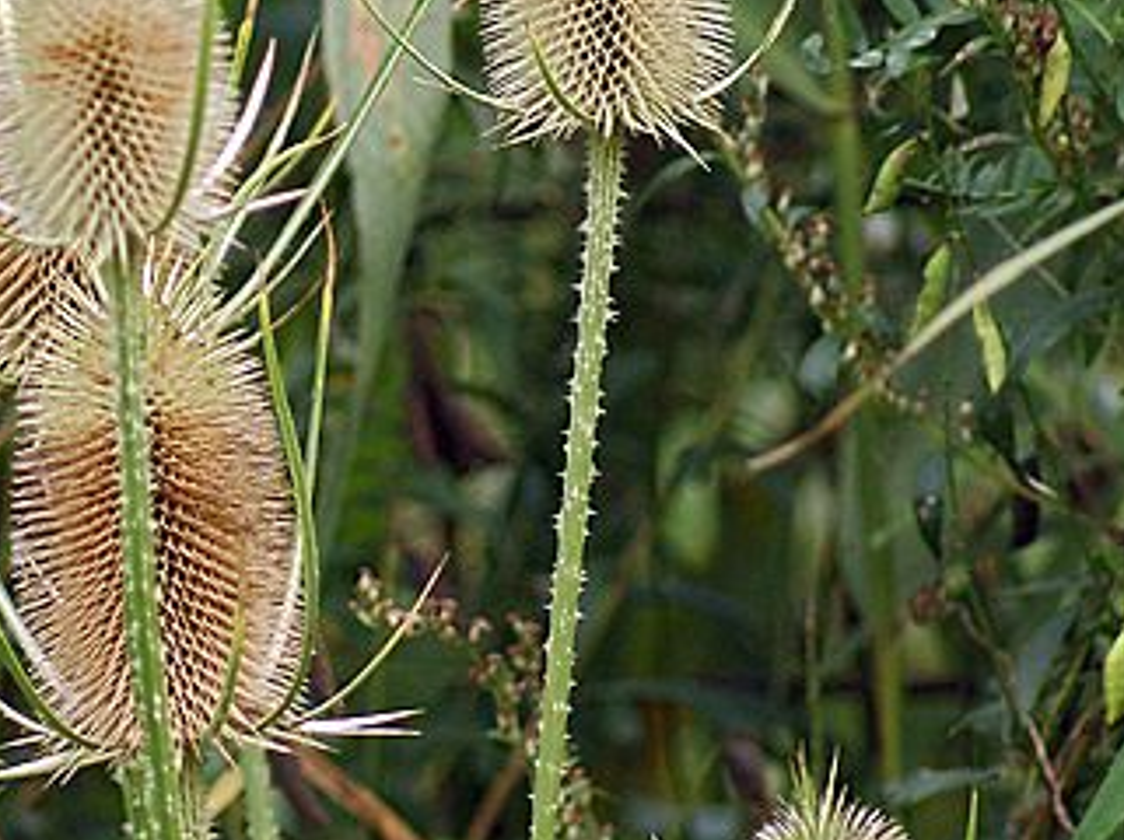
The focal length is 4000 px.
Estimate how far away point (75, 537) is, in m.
0.639
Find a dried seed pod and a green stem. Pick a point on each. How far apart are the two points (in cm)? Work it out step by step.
Dried seed pod: at (190, 530), depth ≈ 63.1 cm
Green stem: at (537, 827), depth ≈ 63.0 cm
Difference in the image plane ≈ 7.2 cm
Depth difference = 63.1 - 63.0 = 0.1 cm
Straight-line distance = √(difference in the image plane² + depth difference²) = √(7.2² + 0.1²) = 7.2 cm
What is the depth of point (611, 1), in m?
0.628
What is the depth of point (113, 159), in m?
0.573
